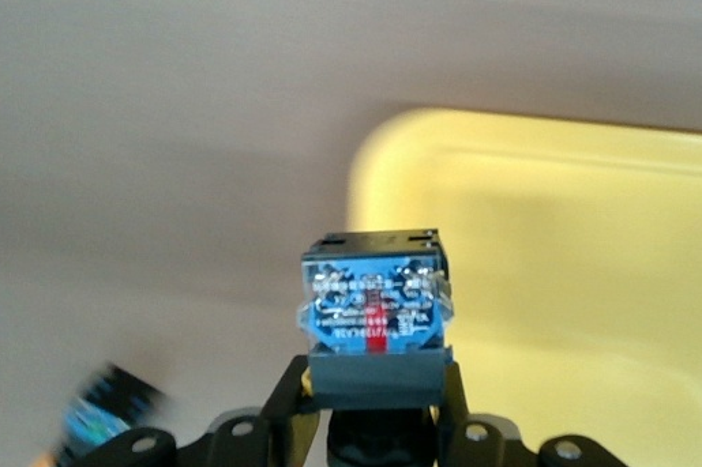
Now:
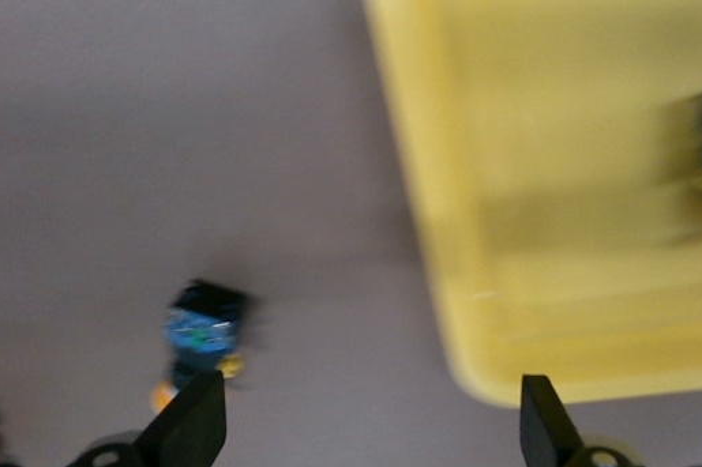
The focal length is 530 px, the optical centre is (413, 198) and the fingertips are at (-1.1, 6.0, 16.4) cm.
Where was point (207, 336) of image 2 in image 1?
[103, 430]
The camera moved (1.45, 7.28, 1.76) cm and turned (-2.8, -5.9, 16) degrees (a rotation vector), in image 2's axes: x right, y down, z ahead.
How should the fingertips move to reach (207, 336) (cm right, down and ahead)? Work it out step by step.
Match in image 1: (103, 430)
Lens distortion: small
Without the rotation = (103, 430) rotated by (2.8, 5.9, -16) degrees = (243, 454)
Disparity in y = 454 - 336 = 118 px
Pixels from centre = 454 - 198 = 256 px
Depth = (focal length · move down - pixels from centre · move ahead) / disparity = (530 · 7.28 - 256 · 1.76) / 118 = (3858.4 - 450.56) / 118 = 3407.84 / 118 = 28.9 cm
Right of the camera = (x - centre x) · depth / focal length = (207 - 413) · 28.9 / 530 = -11.2 cm
Down from the camera = (y - centre y) · depth / focal length = (336 - 198) · 28.9 / 530 = 7.5 cm
Offset = (right, down, depth) - fingertips = (-11.2, 7.5, 28.9) - (-1.1, 6.0, 16.4) = (-10.1, 1.5, 12.5) cm
Between the fingers? no
